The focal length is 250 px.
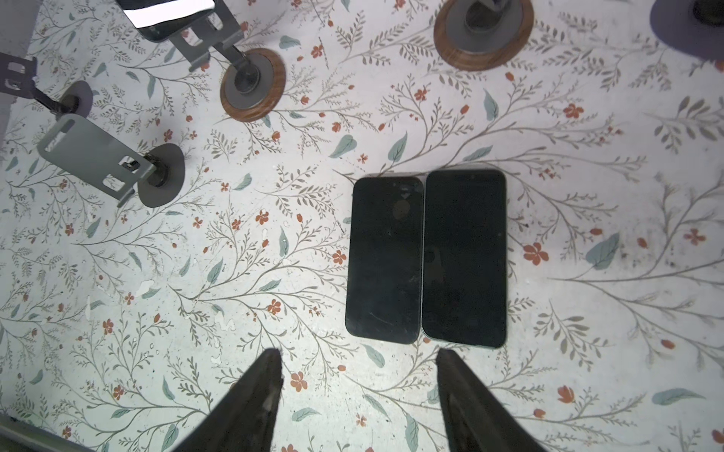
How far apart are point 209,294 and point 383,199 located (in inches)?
8.99

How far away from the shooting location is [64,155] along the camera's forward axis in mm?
259

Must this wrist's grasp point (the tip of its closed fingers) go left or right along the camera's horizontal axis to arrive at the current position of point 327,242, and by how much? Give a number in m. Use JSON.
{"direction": "left", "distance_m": 0.033}

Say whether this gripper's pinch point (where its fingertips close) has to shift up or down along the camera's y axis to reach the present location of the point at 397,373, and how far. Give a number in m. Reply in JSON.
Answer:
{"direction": "down", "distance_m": 0.083}

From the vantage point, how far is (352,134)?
28.1 centimetres

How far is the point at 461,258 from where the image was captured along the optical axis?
0.227m

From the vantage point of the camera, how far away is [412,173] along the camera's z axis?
0.259 m

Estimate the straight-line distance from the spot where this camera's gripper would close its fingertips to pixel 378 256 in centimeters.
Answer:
15.3

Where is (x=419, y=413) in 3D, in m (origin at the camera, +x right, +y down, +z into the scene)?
(0.053, 0.161, 0.224)

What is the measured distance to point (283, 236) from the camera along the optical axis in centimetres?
28.2

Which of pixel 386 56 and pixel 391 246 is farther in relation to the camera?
pixel 386 56

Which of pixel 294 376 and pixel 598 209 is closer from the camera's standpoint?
pixel 598 209

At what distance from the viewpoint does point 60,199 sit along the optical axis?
1.288 feet

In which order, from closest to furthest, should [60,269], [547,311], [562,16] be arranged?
[547,311] < [562,16] < [60,269]

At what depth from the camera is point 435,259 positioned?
23.2 cm

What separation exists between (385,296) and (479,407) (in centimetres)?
17.5

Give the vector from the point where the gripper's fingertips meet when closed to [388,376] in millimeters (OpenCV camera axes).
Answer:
(28, 86, 141)

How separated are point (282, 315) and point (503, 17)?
36.0 cm

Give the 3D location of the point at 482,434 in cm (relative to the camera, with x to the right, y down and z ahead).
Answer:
(3.0, 5.0, 6.3)

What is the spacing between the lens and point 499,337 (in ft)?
0.690

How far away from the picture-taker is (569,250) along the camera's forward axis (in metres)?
0.214

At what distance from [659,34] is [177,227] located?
20.94 inches

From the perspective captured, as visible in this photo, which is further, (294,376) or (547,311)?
(294,376)

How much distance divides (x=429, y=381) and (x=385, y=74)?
29.5 centimetres

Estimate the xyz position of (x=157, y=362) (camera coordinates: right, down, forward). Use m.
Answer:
(-0.242, 0.161, 0.302)

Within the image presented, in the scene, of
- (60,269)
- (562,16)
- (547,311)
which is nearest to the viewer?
(547,311)

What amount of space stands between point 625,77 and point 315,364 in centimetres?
37.7
